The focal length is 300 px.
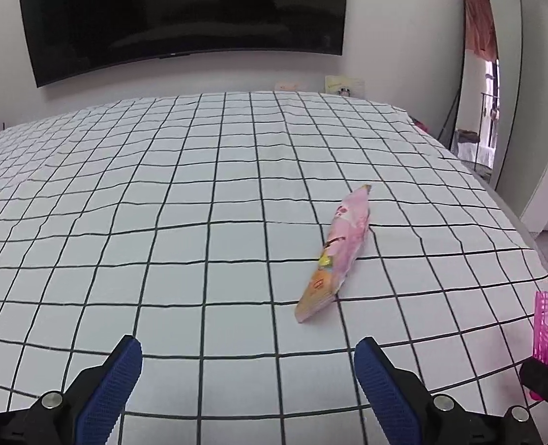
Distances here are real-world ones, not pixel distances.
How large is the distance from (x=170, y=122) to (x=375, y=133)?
316mm

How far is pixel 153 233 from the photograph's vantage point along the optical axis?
246mm

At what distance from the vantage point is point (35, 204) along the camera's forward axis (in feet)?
0.91

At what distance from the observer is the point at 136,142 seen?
1.268 ft

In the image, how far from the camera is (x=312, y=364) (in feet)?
0.55

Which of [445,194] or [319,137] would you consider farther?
[319,137]

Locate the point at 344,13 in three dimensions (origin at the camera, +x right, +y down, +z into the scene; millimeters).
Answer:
(312, -890, 1025)

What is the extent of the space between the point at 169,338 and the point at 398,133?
0.44 meters

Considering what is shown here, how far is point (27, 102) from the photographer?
1.10 metres

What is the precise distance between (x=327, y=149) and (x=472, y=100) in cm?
317.8

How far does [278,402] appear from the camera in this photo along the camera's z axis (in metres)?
0.15

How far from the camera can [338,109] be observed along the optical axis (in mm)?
506

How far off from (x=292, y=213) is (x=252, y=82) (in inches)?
46.18

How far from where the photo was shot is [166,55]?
1.08m

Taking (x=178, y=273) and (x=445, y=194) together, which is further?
(x=445, y=194)

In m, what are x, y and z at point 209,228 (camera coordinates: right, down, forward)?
(-0.055, 0.005, 0.253)

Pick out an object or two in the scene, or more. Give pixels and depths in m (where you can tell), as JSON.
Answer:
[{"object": "checked bedsheet", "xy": [150, 244], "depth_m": 0.236}, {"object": "bed", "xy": [150, 274], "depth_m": 0.213}, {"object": "dark TV", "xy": [180, 3], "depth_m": 0.938}, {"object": "tall mirror", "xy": [485, 72]}]

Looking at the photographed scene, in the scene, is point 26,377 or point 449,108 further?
point 449,108
